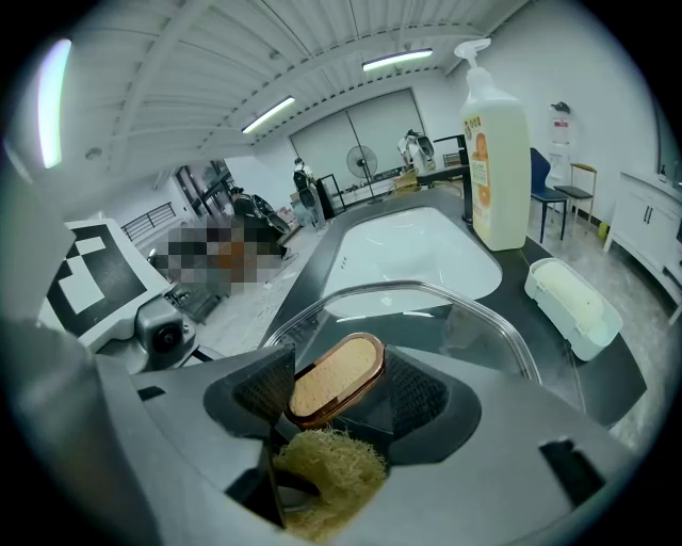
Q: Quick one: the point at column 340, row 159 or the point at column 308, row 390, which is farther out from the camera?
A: the point at column 340, row 159
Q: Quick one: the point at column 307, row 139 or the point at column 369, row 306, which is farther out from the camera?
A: the point at column 307, row 139
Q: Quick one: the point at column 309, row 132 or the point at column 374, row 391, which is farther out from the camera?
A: the point at column 309, row 132
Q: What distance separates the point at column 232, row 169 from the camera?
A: The depth is 3.62 meters.
